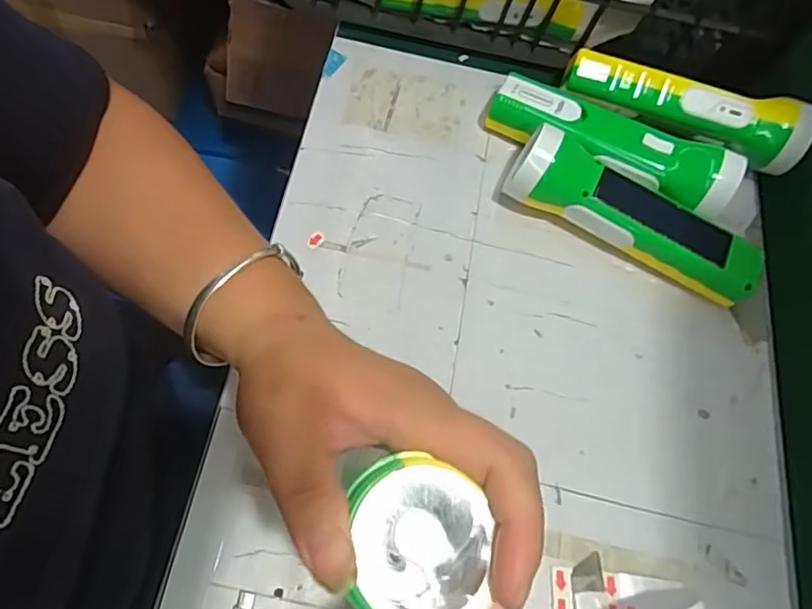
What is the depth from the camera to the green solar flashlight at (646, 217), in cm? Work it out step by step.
Edge pixels: (515, 156), (762, 276)
Real size across the view ≈ 18.0 cm
Size in pixels = √((762 − 515)² + (276 − 156)²) = 275 px
Focal length ≈ 610 px
Distance = focal length × real size ÷ size in pixels = 610 × 18.0 ÷ 275 = 39.9 cm
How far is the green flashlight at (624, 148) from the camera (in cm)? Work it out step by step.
Edge pixels: (489, 99), (741, 194)
Real size across the view ≈ 18.7 cm
Size in pixels = √((741 − 489)² + (194 − 99)²) = 269 px
Distance = focal length × real size ÷ size in pixels = 610 × 18.7 ÷ 269 = 42.4 cm
